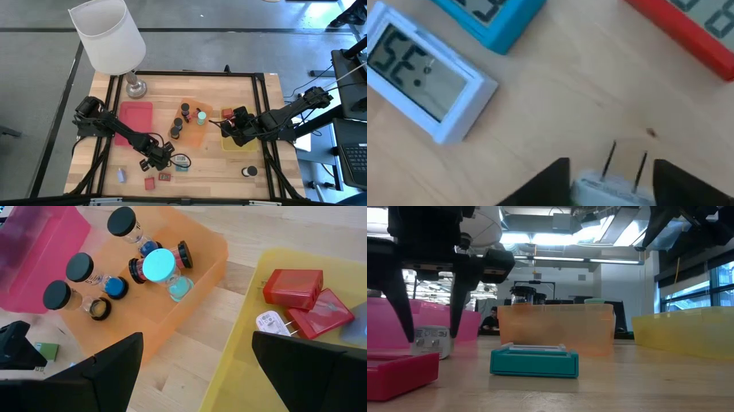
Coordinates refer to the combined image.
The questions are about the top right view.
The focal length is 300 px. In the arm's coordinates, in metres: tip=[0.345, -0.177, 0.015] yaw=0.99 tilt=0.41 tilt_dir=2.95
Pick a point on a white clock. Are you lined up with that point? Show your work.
White clock: pixel (417, 72)
Where the gripper would land: (610, 171)
Gap right in the image ≈ -0.086 m
Gap up in the image ≈ 0.042 m
Image right, in the arm's axes = (cos(yaw), sin(yaw)) = (cos(0.99), sin(0.99)) = (0.549, 0.836)
Image up, in the arm's axes = (-sin(yaw), cos(yaw)) = (-0.836, 0.549)
Move = gap right × image right + gap up × image up = -0.086 × (0.549, 0.836) + 0.042 × (-0.836, 0.549) = (-0.082, -0.049) m
Goal = tip + move = (0.345, -0.177) + (-0.082, -0.049) = (0.263, -0.226) m
Distance to move = √((-0.082)² + (-0.049)²) = 0.096 m
Lined up (within 0.02 m)? 0.096 ≥ 0.02, so no
